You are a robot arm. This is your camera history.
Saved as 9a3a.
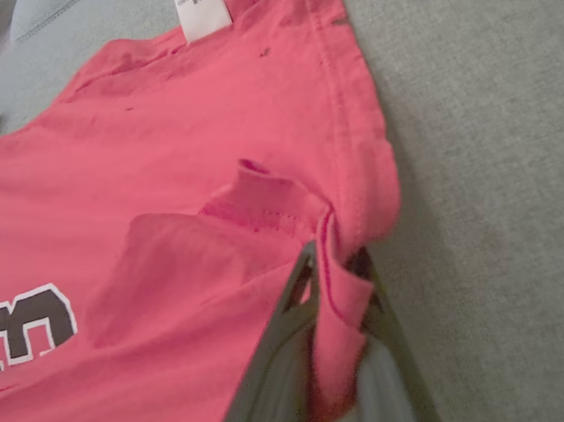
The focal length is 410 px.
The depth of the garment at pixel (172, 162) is 0.18 m.
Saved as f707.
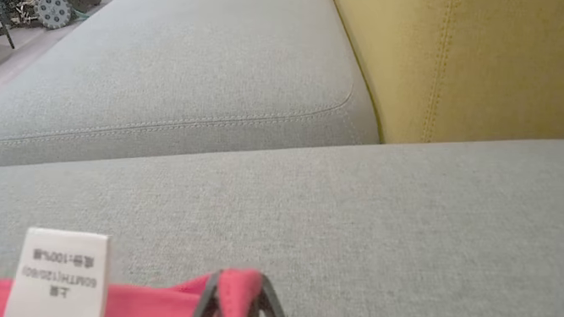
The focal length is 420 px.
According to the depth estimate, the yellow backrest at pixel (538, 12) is 0.39 m from the camera.
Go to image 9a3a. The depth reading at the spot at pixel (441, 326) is 0.12 m.
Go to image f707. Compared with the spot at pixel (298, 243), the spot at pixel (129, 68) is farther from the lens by 0.35 m.
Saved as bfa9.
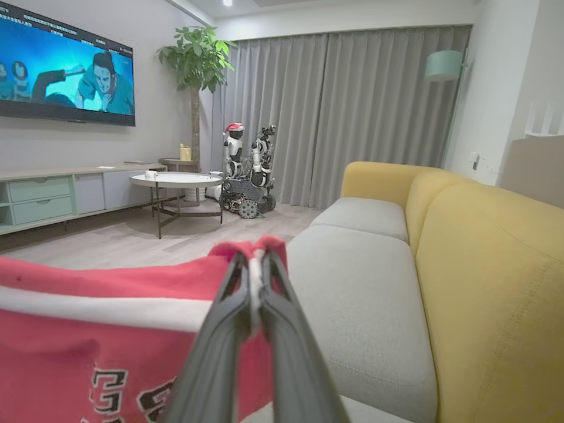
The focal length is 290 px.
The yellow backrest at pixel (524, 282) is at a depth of 0.47 m.
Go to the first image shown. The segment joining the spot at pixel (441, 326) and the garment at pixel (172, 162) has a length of 0.13 m.
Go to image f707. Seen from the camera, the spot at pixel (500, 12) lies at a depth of 0.39 m.
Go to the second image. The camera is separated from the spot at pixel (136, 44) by 0.66 m.
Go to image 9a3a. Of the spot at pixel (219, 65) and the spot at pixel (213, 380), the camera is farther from the spot at pixel (219, 65).
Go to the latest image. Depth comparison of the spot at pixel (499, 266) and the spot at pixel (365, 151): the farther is the spot at pixel (365, 151).
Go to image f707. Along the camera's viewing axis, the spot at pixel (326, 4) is 0.86 m out.
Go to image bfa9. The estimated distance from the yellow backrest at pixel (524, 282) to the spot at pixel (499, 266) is 0.06 m.
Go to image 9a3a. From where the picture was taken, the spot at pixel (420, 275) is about 0.13 m away.
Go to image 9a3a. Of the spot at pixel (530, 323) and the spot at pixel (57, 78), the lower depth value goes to the spot at pixel (530, 323).
